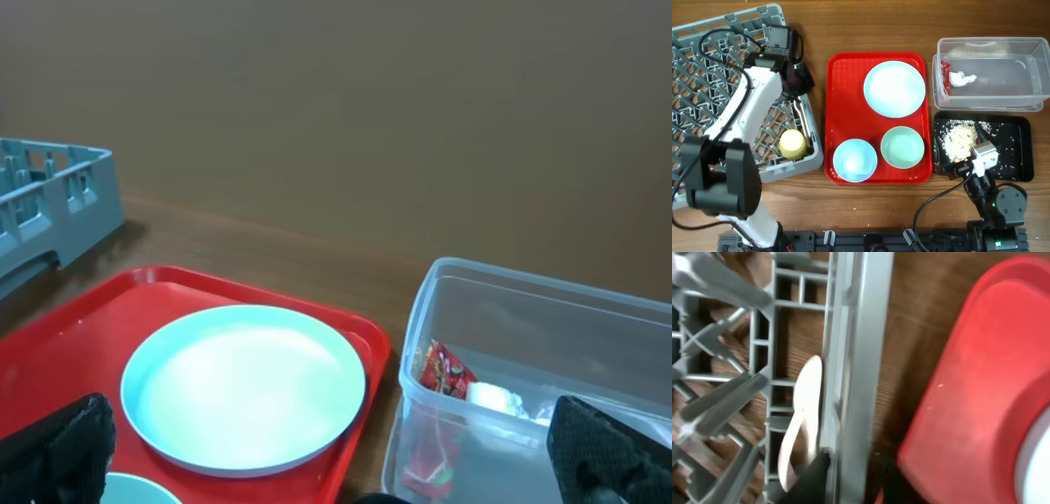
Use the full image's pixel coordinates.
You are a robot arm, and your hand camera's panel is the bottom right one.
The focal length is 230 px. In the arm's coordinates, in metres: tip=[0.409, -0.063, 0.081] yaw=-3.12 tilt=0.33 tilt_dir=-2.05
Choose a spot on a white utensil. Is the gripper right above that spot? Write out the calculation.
White utensil: pixel (806, 403)
Spot straight below the gripper: (853, 458)
Offset right in the picture ≈ -0.021 m
Offset up in the picture ≈ 0.015 m
Picture right, in the arm's axes = (cos(yaw), sin(yaw)) = (cos(-3.12), sin(-3.12)) = (-1.000, -0.022)
Picture up, in the arm's axes = (-sin(yaw), cos(yaw)) = (0.022, -1.000)
Move = offset right × picture right + offset up × picture up = -0.021 × (-1.000, -0.022) + 0.015 × (0.022, -1.000) = (0.021, -0.015) m
New position = tip + move = (0.409, -0.063) + (0.021, -0.015) = (0.430, -0.078) m
Distance to move = √(0.021² + (-0.015)²) = 0.026 m
Lined up (within 0.02 m)? 0.026 ≥ 0.02, so no
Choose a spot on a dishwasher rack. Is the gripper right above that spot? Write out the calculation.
Dishwasher rack: pixel (863, 335)
Spot straight below the gripper: (853, 458)
Offset right in the picture ≈ -0.002 m
Offset up in the picture ≈ 0.051 m
Picture right, in the arm's axes = (cos(yaw), sin(yaw)) = (cos(-3.12), sin(-3.12)) = (-1.000, -0.022)
Picture up, in the arm's axes = (-sin(yaw), cos(yaw)) = (0.022, -1.000)
Move = offset right × picture right + offset up × picture up = -0.002 × (-1.000, -0.022) + 0.051 × (0.022, -1.000) = (0.003, -0.051) m
New position = tip + move = (0.409, -0.063) + (0.003, -0.051) = (0.412, -0.114) m
Distance to move = √(0.003² + (-0.051)²) = 0.051 m
Lined up (within 0.02 m)? 0.051 ≥ 0.02, so no
